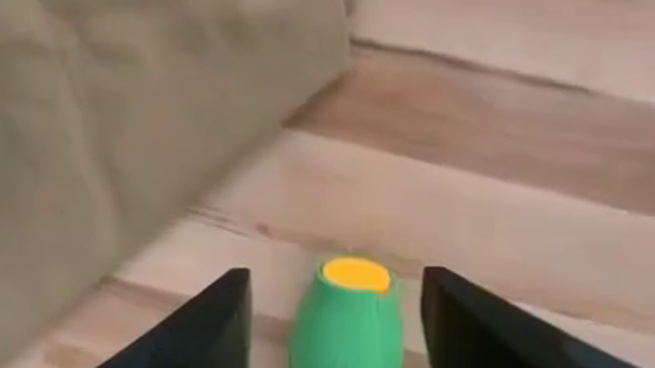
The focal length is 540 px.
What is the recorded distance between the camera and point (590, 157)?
0.239 metres

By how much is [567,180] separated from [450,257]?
60 mm

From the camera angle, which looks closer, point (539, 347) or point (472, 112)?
point (539, 347)

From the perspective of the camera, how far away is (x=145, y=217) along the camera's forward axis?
240 mm

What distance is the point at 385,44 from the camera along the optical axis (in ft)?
0.741

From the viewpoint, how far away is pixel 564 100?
23.4cm

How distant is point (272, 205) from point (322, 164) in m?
0.029

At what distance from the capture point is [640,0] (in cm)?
22.6

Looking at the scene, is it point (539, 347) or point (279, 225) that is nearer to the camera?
point (539, 347)

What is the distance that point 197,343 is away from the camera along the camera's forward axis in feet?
0.233

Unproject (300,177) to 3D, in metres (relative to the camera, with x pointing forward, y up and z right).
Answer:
(0.239, 0.003, -0.012)

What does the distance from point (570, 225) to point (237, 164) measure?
0.150 metres

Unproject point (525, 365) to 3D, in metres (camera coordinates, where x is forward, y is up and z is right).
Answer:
(0.068, -0.023, 0.024)

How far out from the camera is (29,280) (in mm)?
243

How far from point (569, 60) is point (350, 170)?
100 millimetres

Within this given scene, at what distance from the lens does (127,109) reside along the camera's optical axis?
0.745 ft

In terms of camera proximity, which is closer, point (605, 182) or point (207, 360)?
point (207, 360)

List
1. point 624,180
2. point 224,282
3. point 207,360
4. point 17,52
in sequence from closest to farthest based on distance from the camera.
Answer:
point 207,360
point 224,282
point 17,52
point 624,180

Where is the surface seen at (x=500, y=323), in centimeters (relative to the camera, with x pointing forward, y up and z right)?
(8.0, -2.0, 2.5)

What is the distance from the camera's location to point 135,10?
0.712 ft

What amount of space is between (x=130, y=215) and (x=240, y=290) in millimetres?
164

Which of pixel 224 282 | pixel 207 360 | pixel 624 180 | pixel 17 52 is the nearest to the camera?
pixel 207 360

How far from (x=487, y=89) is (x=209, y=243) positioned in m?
0.139
